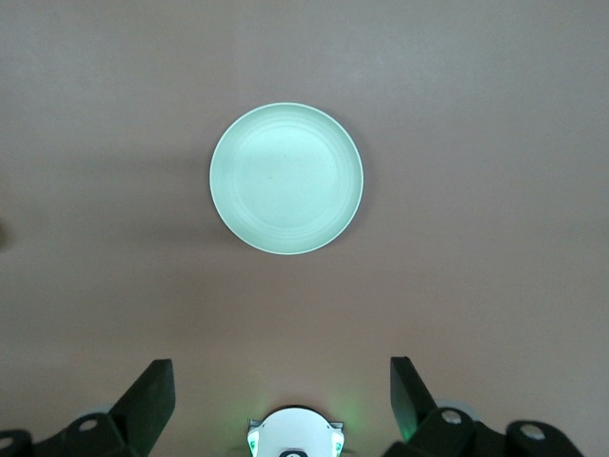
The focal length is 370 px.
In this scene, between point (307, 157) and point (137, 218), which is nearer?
point (307, 157)

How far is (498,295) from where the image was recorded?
2.025 feet

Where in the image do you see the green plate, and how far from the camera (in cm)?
(284, 177), 55.6 cm

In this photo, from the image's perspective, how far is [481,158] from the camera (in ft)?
1.80

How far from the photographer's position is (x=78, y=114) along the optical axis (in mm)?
535

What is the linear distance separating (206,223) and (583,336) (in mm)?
678

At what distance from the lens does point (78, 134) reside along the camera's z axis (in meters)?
0.54

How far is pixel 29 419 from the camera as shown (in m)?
0.71

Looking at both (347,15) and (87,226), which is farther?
(87,226)

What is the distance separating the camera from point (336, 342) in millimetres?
650

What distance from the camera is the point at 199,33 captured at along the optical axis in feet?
1.64

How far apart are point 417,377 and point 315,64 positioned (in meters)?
0.47

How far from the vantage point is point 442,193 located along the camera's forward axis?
565mm

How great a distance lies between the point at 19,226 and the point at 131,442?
630 millimetres

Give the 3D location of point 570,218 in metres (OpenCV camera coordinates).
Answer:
(0.415, -0.018, 0.574)

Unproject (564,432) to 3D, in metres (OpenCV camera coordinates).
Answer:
(0.498, 0.392, 0.706)

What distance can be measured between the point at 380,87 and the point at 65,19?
44.1 centimetres

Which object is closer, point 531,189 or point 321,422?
point 531,189
